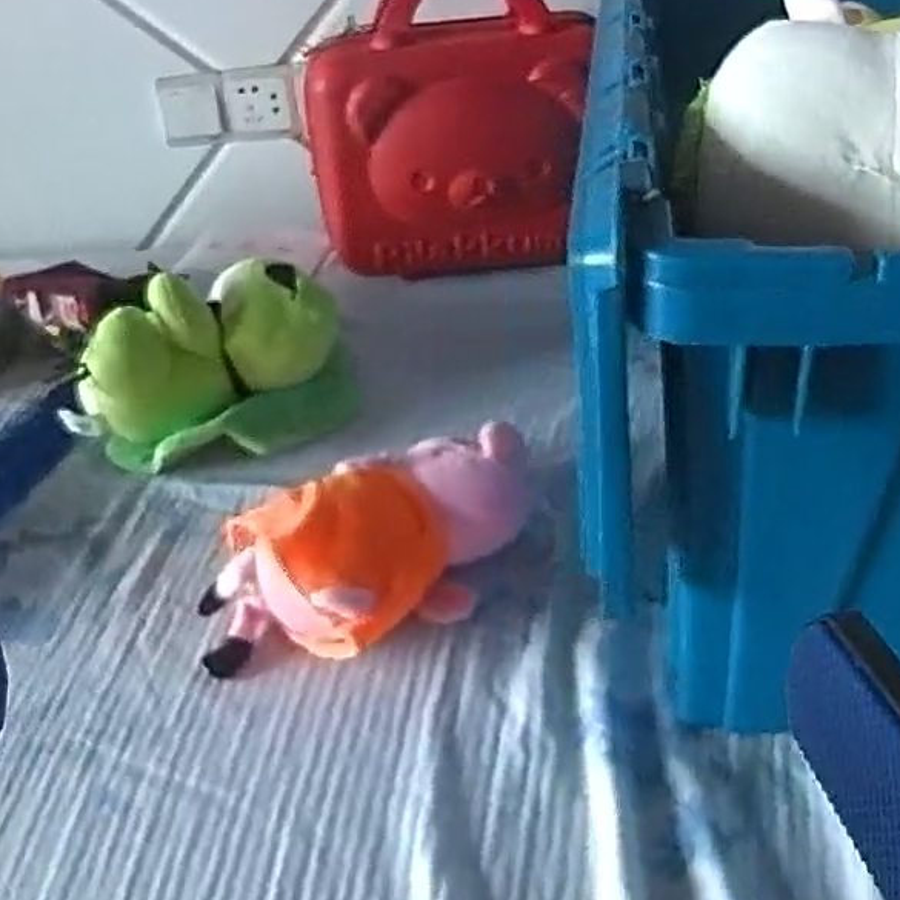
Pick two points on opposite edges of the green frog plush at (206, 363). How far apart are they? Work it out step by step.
Physical span ≈ 20.0 cm
Opposite edges: (77, 386), (339, 341)
Span in the image = √((339 - 77)² + (386 - 341)²) = 266 px
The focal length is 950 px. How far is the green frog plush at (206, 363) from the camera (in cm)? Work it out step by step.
Distance from the camera = focal length · physical span / span in the image = 950 · 20.0 / 266 = 71.4 cm
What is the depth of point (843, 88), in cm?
33.8
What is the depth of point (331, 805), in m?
0.450
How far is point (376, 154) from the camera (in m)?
0.842
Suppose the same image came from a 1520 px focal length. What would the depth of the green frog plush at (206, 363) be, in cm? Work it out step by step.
Distance from the camera = focal length · physical span / span in the image = 1520 · 20.0 / 266 = 114.3 cm
